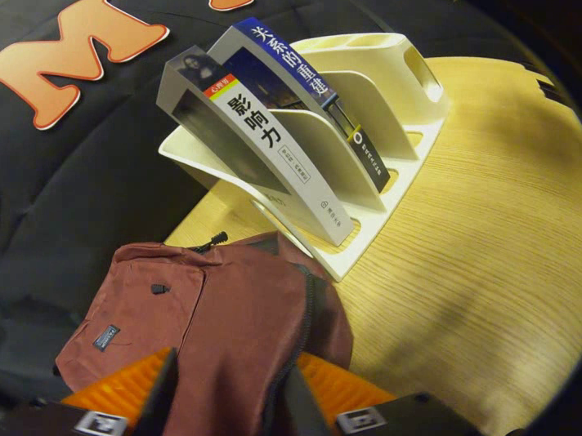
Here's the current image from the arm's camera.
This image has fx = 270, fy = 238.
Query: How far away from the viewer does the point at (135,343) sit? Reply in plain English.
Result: As far as I can tell, the point at (135,343) is 24.5 cm from the camera.
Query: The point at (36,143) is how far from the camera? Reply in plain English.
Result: The z-distance from the camera to the point at (36,143) is 33.2 cm.
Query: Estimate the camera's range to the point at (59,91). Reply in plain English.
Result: The z-distance from the camera to the point at (59,91) is 32.6 cm.
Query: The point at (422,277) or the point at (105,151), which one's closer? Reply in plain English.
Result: In this photo, of the point at (105,151) and the point at (422,277), the one closer to the camera is the point at (422,277).
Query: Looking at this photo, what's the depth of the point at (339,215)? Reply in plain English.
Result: The depth of the point at (339,215) is 26.4 cm.
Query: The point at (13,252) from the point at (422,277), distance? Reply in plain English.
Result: Taking depth into account, the point at (13,252) and the point at (422,277) are 77.6 cm apart.
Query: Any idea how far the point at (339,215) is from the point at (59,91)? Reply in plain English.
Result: The Euclidean distance from the point at (339,215) to the point at (59,91) measures 59.9 cm.
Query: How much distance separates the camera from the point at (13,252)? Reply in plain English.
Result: The photo places the point at (13,252) at a depth of 35.1 cm.
